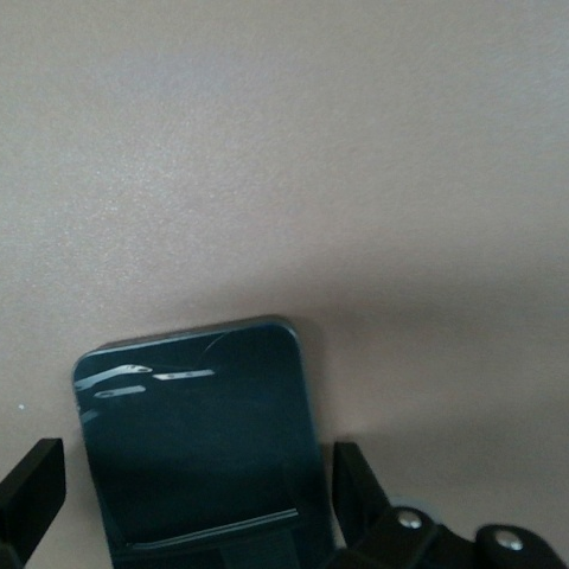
How far above or below the gripper's pointing line does the phone at pixel x=200, y=439 sit in the in-hand camera?
0.6 inches up
How much distance separates the camera from the phone at pixel x=200, y=439?
a) 9.8 inches
b) 5.5 inches
b) 5.5 inches
